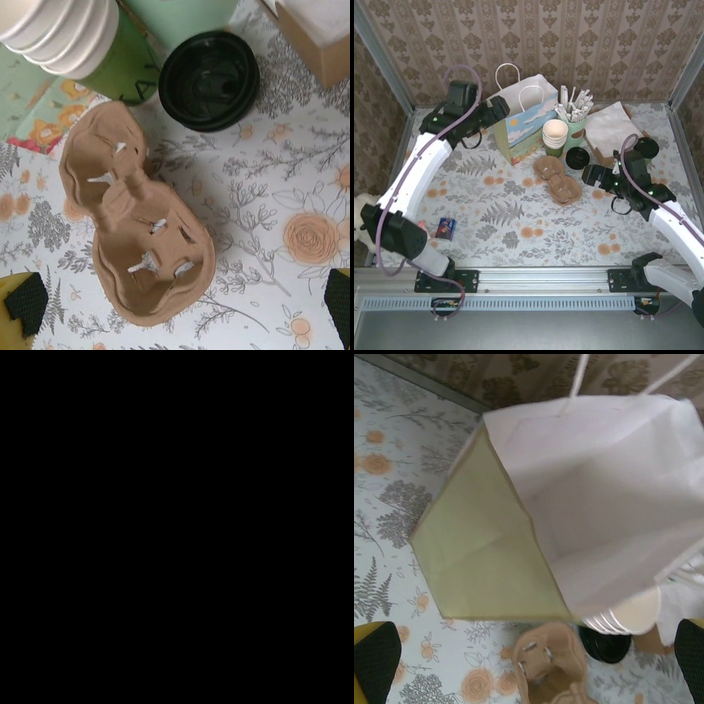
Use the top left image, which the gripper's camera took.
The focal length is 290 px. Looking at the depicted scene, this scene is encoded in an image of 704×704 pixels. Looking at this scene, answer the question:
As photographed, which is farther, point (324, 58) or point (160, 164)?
point (160, 164)

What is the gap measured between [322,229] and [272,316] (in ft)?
0.255

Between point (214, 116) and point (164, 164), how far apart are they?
0.081 m

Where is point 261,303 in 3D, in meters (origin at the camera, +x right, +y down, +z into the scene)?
(0.069, 0.102, 0.226)

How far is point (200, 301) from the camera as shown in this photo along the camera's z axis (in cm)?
25.0

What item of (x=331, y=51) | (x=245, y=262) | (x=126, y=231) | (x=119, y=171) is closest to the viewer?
(x=331, y=51)

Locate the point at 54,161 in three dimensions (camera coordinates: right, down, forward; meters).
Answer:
(-0.161, -0.017, 0.388)

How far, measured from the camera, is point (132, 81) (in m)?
0.274

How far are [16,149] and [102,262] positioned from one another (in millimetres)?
279

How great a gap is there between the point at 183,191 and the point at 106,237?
0.085 metres

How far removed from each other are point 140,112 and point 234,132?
0.387 feet

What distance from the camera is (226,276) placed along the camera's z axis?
0.243 metres

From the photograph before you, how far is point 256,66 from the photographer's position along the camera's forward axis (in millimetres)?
235

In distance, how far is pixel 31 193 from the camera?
39.8 cm

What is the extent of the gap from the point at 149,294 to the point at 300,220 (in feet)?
0.475

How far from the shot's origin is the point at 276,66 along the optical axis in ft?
0.850

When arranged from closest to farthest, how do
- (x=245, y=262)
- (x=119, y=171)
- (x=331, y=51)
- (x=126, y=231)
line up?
(x=331, y=51) → (x=245, y=262) → (x=126, y=231) → (x=119, y=171)

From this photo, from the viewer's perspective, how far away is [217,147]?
0.272 metres

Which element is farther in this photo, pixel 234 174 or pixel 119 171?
pixel 119 171

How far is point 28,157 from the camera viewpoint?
419mm

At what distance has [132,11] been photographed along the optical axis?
0.264m

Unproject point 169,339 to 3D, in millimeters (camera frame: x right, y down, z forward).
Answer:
(-5, 149, 257)

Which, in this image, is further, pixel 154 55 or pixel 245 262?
pixel 154 55
